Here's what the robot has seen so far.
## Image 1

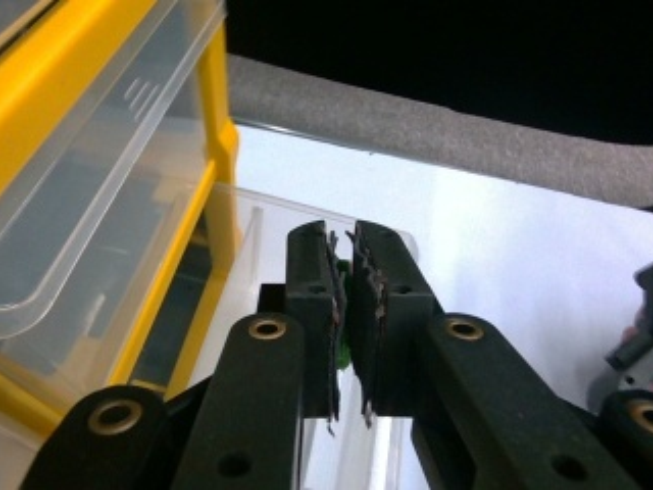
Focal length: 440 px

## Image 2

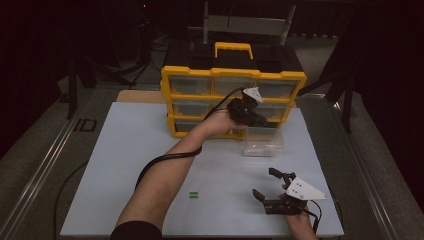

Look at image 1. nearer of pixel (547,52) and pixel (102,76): pixel (102,76)
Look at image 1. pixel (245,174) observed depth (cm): 35.7
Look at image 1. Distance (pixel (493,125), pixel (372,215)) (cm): 116.4
